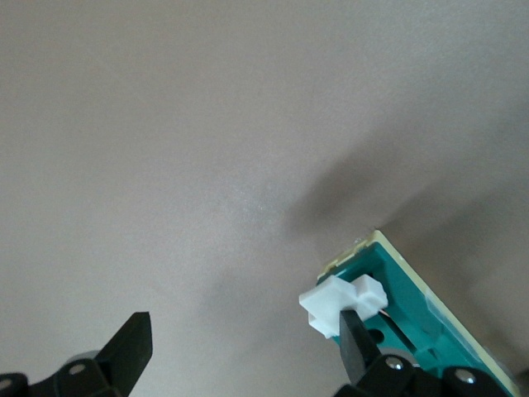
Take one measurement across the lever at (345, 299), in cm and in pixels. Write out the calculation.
Physical size ≈ 4.2 cm
Opposite edges: (308, 320), (378, 281)
Size in the image = √((378 - 308)² + (320 - 281)²) = 80 px
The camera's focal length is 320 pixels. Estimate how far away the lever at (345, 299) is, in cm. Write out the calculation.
Distance = focal length · physical size / size in the image = 320 · 4.2 / 80 = 16.8 cm
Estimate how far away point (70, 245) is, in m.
0.287
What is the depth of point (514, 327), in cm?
17.2
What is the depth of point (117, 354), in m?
0.116
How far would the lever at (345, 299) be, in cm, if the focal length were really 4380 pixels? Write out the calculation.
Distance = focal length · physical size / size in the image = 4380 · 4.2 / 80 = 229.9 cm
